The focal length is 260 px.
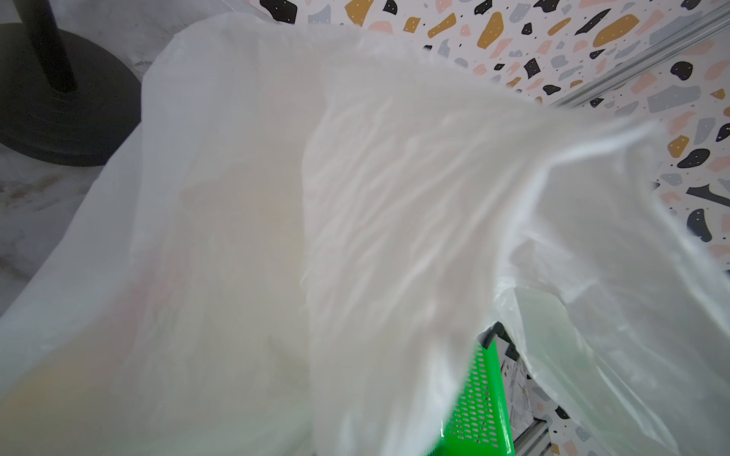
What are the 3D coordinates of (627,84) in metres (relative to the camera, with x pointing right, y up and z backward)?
(0.614, 0.332, -0.591)

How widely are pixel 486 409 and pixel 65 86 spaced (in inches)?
21.34

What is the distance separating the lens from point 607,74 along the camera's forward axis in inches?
23.52

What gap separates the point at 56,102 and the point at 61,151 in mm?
39

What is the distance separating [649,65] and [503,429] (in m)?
0.758

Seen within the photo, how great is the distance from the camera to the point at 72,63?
224 millimetres

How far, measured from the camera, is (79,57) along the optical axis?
228mm

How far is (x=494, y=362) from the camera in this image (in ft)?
1.165

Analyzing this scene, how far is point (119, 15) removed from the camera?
0.269 m

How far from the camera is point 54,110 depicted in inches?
8.29

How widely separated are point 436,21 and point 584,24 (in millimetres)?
289

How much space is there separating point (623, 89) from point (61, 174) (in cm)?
97.9

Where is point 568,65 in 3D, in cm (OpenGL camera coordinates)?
(46.2, 35.8, -57.0)

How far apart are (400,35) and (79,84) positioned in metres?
0.457

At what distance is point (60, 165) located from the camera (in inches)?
8.56

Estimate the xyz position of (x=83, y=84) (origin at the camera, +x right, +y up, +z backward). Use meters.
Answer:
(-0.242, 0.126, -0.224)

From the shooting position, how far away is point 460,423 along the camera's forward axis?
358mm

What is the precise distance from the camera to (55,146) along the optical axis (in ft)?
0.685
